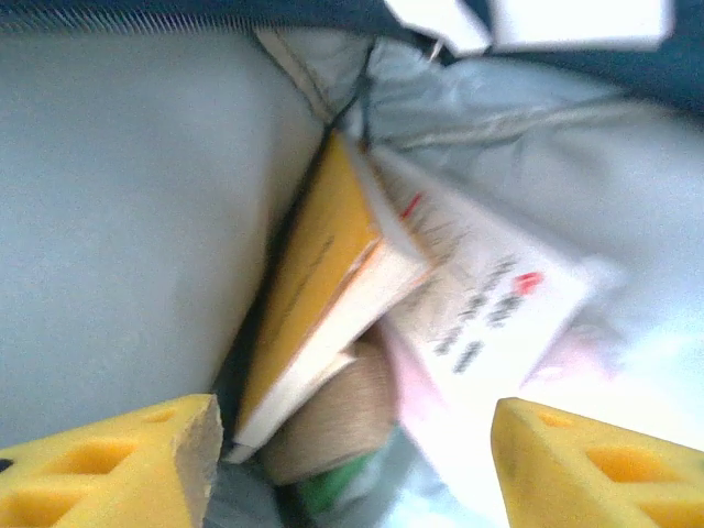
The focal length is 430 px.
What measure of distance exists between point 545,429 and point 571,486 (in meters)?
0.012

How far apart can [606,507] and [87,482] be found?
7.0 centimetres

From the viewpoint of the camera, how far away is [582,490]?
61mm

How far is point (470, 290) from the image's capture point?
20.4 centimetres

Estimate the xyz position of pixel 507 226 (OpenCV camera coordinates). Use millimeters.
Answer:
(74, -18, 202)

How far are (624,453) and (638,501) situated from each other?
1.6cm

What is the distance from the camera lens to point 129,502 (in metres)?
0.062

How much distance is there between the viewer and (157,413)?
0.082m

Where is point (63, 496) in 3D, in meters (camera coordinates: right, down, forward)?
(-0.039, 0.031, 0.058)

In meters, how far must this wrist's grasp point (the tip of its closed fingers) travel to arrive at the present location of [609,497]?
0.050

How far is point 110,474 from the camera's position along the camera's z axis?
6.1 cm

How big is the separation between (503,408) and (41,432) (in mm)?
161

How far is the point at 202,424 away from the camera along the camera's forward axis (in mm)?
88

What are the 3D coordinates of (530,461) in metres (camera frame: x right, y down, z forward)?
(0.033, 0.036, 0.079)

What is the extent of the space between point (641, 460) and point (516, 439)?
21mm

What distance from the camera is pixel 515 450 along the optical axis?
85 mm

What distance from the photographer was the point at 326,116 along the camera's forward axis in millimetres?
305

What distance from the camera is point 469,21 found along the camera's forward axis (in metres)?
0.209
